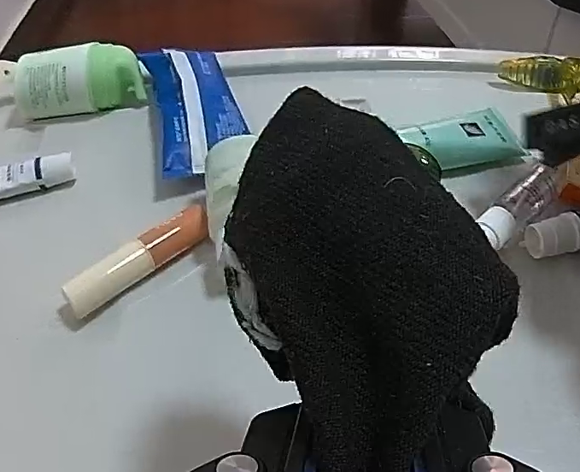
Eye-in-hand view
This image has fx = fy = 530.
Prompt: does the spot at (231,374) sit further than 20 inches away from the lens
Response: no

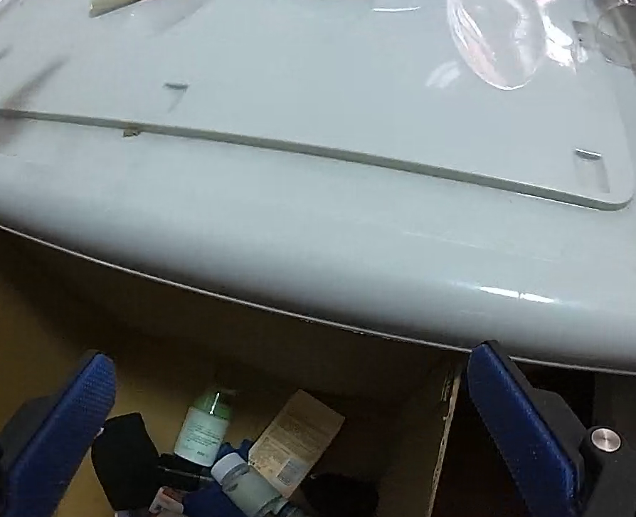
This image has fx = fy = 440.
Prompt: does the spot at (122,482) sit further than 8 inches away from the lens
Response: yes

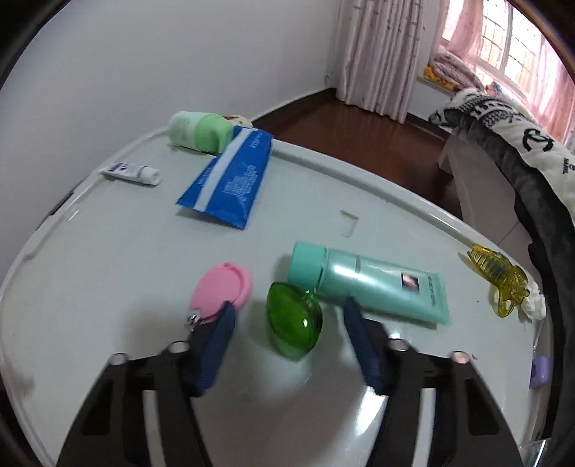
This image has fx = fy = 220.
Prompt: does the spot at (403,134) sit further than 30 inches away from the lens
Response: yes

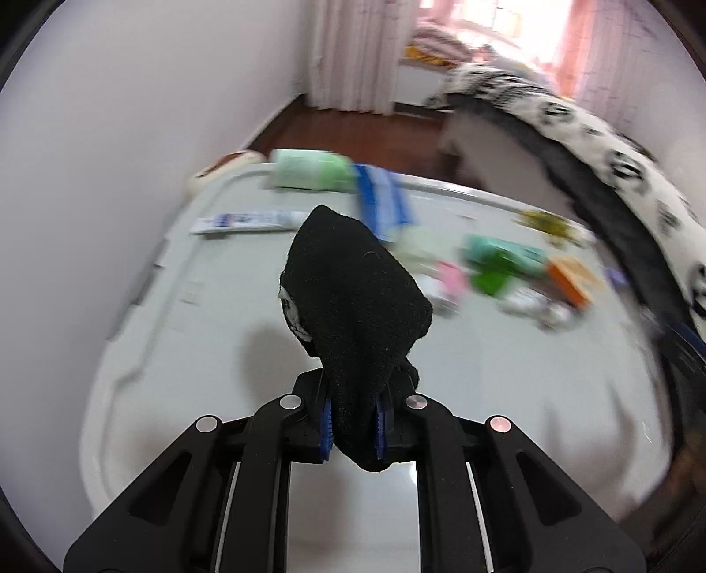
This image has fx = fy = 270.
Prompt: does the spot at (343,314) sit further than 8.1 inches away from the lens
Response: no

